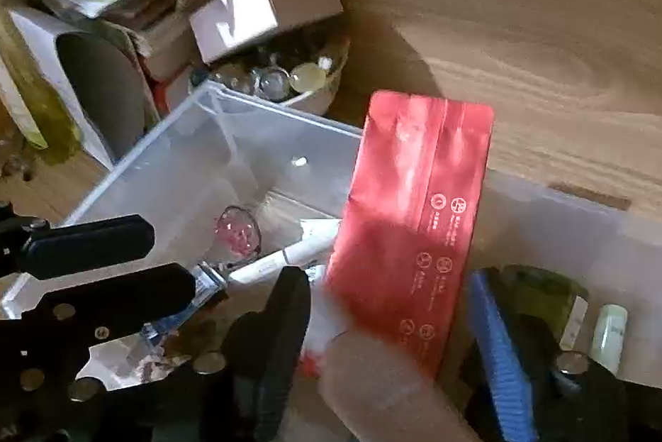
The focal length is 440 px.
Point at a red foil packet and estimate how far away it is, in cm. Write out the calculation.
Pixel: (400, 253)
Edges: (343, 211), (470, 244)
Size in pixels = √((470 − 343)² + (244 − 211)²) = 131 px
Physical size ≈ 5.3 cm
Depth = focal length × physical size ÷ size in pixels = 440 × 5.3 ÷ 131 = 17.8 cm
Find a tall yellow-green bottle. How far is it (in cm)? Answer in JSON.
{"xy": [34, 106], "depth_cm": 26.8}
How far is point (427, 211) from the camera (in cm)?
17.0
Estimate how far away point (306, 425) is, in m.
0.17
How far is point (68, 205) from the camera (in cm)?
27.5
